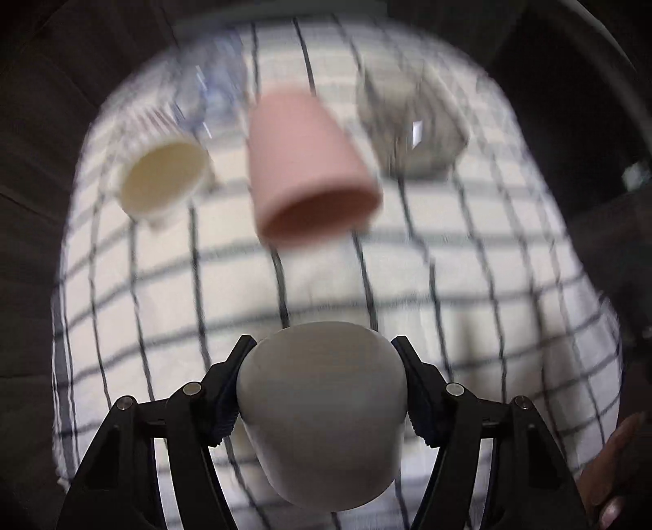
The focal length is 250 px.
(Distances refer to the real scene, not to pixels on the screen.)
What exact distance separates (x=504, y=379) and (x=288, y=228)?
233mm

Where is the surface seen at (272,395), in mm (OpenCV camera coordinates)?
(-17, 38, 73)

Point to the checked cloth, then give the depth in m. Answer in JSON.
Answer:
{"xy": [469, 294], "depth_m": 0.186}

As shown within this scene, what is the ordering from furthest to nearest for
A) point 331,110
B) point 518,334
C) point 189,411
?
1. point 331,110
2. point 518,334
3. point 189,411

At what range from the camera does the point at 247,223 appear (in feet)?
0.613

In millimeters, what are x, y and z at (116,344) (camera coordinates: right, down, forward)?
(-184, 60, 160)

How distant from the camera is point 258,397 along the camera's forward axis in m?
0.075

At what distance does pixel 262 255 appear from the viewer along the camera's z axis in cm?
18.2

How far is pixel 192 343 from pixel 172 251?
77 millimetres

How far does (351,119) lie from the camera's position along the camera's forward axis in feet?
0.694

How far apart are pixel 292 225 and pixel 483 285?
16.8 cm

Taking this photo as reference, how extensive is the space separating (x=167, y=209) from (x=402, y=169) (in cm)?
20.7

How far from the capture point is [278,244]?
0.179 meters

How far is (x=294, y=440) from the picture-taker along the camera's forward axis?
0.066 m

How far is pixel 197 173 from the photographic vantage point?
172mm

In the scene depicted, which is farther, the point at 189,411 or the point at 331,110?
the point at 331,110

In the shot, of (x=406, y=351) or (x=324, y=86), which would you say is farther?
(x=324, y=86)

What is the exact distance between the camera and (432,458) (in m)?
0.159

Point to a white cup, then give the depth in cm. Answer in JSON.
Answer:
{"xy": [322, 412], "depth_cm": 6.8}
